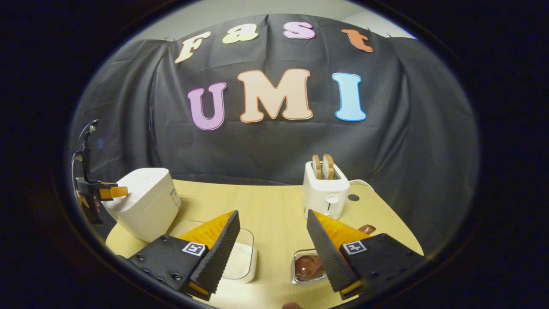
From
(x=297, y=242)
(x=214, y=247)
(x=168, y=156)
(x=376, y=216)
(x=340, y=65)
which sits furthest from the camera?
(x=168, y=156)

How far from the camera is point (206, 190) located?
1.953ft

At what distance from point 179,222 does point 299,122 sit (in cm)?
73.8

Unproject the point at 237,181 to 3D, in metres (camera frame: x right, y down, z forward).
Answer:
(-0.224, 0.166, 0.813)

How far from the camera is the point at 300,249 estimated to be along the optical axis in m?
0.299

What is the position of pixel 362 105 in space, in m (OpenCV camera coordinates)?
(0.475, -0.319, 0.583)

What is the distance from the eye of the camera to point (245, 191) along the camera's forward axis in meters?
0.607

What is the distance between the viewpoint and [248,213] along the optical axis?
46.2 cm

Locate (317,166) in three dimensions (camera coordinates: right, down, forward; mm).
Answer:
(139, 31, 432)

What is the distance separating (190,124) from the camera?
0.674 metres

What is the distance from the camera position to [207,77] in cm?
58.7

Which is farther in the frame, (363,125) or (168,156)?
(168,156)

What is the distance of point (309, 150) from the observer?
713mm

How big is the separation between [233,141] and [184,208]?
1.551 ft

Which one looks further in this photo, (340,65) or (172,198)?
(340,65)

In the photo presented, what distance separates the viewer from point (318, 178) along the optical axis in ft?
1.402

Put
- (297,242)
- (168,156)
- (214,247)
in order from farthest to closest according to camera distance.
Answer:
(168,156)
(297,242)
(214,247)

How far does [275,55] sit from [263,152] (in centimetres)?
62.8

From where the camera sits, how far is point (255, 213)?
46.2 centimetres

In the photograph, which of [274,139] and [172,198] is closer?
[172,198]

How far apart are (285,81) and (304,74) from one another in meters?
0.115

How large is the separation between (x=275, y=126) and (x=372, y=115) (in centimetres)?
54.8

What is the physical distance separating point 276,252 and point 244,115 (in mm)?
684
